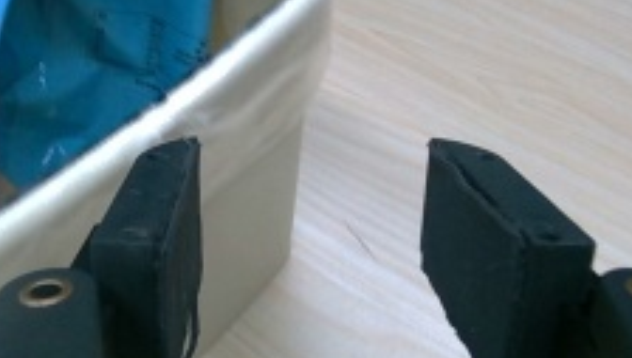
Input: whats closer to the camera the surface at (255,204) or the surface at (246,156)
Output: The surface at (246,156).
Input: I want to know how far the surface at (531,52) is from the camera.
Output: Approximately 381 mm.
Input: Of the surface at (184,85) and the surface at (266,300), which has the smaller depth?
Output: The surface at (184,85).
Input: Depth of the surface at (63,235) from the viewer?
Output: Approximately 127 mm.
